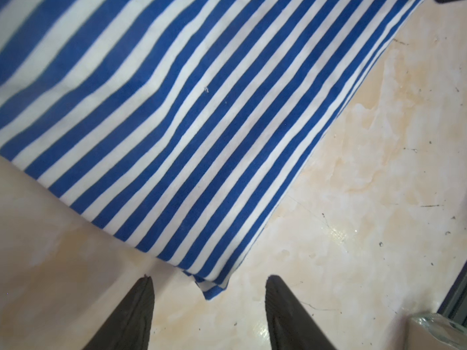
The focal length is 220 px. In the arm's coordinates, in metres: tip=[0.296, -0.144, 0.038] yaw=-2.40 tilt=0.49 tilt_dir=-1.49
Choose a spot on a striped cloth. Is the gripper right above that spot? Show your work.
Striped cloth: at (161, 93)
Where the gripper would land: (192, 266)
Error right in the image: about -0.016 m
Error up in the image: about 0.079 m
Image right, in the arm's axes = (cos(yaw), sin(yaw)) = (cos(-2.40), sin(-2.40)) = (-0.737, -0.675)
Image up, in the arm's axes = (-sin(yaw), cos(yaw)) = (0.675, -0.737)
Move = error right * image right + error up * image up = -0.016 * (-0.737, -0.675) + 0.079 * (0.675, -0.737) = (0.065, -0.047) m
Target = tip + move = (0.296, -0.144) + (0.065, -0.047) = (0.361, -0.191) m
Distance to move = sqrt(0.065^2 + (-0.047)^2) = 0.080 m
Lined up (within 0.02 m)? 0.080 >= 0.02, so no
